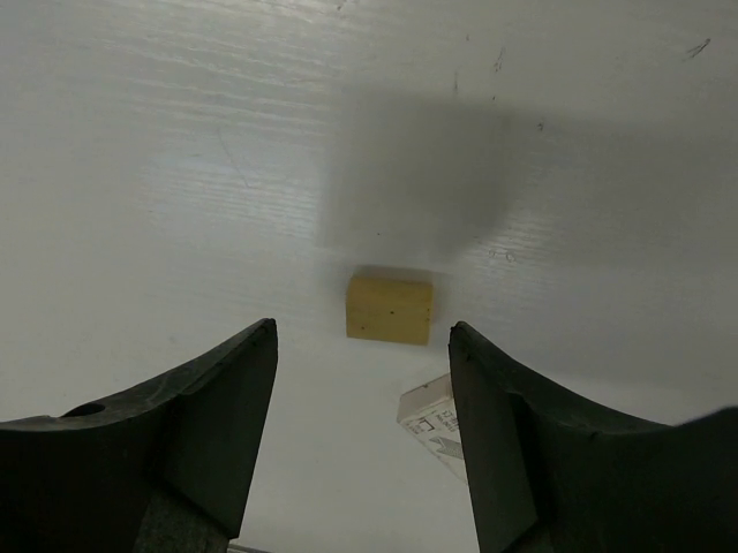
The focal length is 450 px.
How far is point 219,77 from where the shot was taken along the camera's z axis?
0.140 m

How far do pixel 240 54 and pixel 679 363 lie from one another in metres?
0.195

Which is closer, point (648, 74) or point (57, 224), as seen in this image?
point (648, 74)

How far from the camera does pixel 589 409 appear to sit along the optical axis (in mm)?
77

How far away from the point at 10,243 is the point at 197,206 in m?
0.092

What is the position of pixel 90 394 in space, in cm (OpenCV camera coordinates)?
(-15.5, 6.5, 24.0)

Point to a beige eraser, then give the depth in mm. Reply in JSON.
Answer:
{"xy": [392, 308], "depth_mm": 167}

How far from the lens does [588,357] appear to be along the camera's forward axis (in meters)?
0.182

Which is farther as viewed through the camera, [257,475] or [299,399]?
[257,475]

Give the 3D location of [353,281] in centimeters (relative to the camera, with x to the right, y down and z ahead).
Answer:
(-1.0, 0.3, 17.2)

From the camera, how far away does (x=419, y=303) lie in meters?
0.165

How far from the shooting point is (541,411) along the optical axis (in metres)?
0.075

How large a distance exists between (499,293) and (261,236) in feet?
0.302

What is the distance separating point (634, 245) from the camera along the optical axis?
152 millimetres

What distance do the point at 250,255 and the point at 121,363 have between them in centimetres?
10.4

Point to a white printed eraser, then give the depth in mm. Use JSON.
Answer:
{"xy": [432, 424], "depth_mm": 195}

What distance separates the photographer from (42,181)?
170 millimetres

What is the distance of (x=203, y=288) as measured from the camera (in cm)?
18.8
